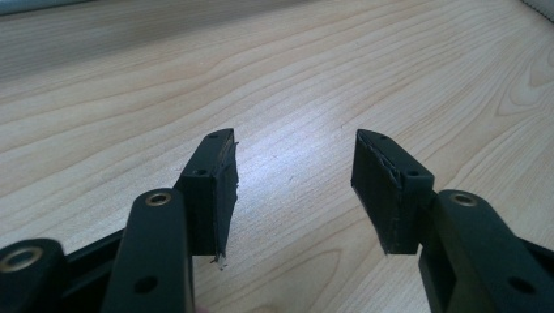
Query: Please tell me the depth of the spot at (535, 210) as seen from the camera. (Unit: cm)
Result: The depth is 17.7 centimeters.
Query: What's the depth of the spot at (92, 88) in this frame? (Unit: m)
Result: It's about 0.142 meters away.
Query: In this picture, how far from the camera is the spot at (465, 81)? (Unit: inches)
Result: Approximately 8.9 inches.
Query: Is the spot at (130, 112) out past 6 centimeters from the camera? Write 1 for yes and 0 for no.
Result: 1
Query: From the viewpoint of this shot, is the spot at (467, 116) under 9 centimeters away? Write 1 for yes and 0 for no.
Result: 0
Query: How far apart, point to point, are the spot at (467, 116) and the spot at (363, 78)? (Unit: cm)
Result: Around 8.3 centimeters, point to point.
